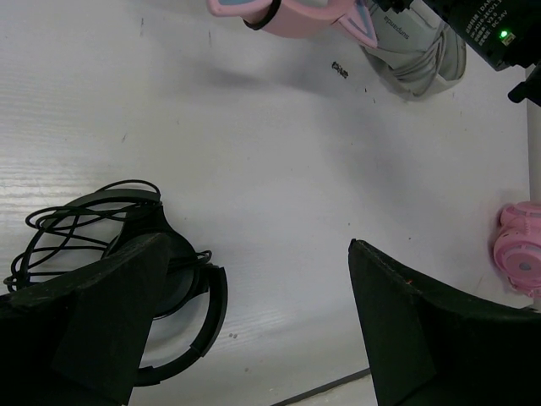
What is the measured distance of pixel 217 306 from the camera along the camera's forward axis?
28.8cm

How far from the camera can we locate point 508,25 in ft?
0.664

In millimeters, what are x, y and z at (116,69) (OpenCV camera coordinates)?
(-131, -115, 278)

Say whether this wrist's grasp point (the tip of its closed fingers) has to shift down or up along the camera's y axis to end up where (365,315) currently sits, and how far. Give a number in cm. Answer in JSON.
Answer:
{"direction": "down", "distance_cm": 2.4}

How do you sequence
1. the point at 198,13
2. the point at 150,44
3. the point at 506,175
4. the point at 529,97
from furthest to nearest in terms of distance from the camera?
1. the point at 506,175
2. the point at 198,13
3. the point at 150,44
4. the point at 529,97

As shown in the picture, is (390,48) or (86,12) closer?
(86,12)

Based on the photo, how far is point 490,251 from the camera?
0.608 m

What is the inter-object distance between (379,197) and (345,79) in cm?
16.1

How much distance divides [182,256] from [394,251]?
326 millimetres

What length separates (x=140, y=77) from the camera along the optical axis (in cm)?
28.9

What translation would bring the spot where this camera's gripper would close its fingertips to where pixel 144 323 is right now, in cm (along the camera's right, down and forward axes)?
(-4.1, 2.7, -2.6)

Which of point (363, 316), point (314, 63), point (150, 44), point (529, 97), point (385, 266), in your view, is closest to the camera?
point (385, 266)

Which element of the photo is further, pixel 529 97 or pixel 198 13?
pixel 198 13

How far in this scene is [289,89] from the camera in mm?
374

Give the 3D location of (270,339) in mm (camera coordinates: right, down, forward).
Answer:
(0, 142, 353)

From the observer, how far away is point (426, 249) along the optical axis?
0.502 m

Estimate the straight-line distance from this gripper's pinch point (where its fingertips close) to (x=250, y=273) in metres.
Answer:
0.200

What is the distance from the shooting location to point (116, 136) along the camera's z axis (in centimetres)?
27.7

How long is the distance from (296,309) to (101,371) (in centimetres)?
29.7

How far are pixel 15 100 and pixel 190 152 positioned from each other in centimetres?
13.5

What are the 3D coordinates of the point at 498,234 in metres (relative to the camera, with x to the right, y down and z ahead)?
(0.431, 0.054, 0.622)

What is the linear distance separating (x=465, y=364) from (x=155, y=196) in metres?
0.219

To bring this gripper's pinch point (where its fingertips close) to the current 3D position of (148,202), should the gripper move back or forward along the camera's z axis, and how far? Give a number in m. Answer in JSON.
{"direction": "forward", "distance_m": 0.090}

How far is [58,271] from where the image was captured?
25.1cm

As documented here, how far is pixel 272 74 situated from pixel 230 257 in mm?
202

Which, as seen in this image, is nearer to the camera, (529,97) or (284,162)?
(529,97)

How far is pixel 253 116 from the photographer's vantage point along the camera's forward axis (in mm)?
348
